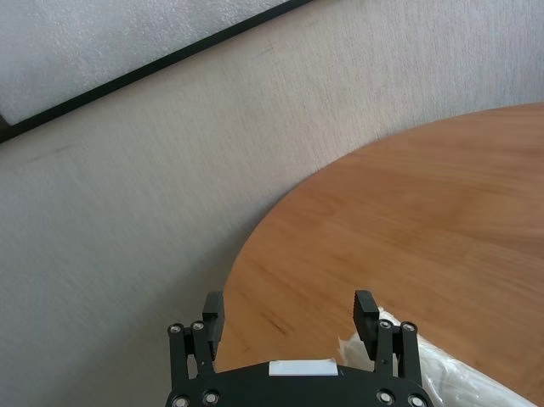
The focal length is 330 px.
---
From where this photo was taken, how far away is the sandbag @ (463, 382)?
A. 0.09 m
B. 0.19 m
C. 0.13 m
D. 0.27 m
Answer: B
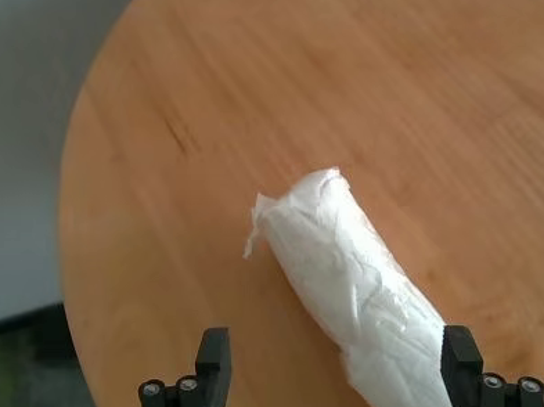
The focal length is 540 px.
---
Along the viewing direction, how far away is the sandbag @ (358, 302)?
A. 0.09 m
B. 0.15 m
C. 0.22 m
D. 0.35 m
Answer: C
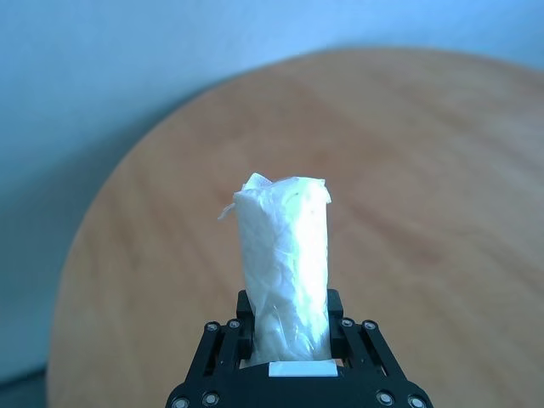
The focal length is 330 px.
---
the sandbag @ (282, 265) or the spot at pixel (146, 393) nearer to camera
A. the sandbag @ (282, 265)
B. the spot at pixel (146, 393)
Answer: A
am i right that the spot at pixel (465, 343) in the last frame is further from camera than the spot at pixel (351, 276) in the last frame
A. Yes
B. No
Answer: B
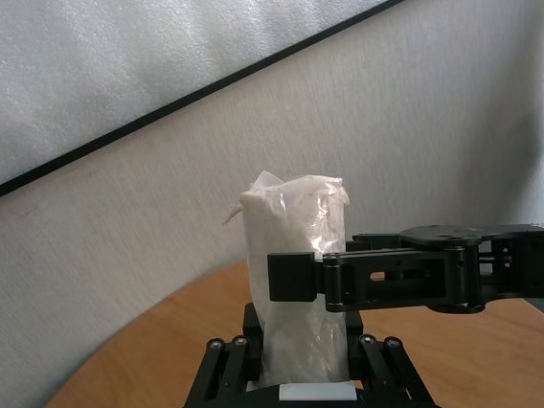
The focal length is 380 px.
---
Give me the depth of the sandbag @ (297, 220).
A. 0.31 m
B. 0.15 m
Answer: B
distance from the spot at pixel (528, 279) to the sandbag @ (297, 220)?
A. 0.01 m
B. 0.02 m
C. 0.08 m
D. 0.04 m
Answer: C
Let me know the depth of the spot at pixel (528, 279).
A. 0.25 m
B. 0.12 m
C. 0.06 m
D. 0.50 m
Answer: B
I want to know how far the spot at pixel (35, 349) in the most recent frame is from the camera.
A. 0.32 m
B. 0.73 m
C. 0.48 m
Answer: C
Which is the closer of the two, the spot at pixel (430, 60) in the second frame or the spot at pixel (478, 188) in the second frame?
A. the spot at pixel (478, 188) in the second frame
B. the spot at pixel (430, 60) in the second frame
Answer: A
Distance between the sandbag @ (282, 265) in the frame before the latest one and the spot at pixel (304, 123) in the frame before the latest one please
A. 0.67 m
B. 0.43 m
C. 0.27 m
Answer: C
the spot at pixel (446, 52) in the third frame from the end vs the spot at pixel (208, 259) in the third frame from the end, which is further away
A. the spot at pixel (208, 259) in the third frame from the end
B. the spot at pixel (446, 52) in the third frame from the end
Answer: B
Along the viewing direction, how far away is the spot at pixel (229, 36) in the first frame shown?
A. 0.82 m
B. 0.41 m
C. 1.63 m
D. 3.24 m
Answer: B
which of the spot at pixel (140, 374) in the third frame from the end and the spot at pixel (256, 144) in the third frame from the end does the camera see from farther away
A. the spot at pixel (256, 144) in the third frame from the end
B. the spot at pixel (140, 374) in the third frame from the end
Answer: A
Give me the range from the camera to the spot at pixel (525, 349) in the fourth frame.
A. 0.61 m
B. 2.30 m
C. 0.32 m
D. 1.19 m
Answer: C
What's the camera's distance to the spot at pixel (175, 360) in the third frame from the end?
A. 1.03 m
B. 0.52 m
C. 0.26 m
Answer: C
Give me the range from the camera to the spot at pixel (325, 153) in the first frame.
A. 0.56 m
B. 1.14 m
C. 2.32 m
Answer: A
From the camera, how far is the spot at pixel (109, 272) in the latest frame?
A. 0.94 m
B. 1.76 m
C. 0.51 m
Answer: C
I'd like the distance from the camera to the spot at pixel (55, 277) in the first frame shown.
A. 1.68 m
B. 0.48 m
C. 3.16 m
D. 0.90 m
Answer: B
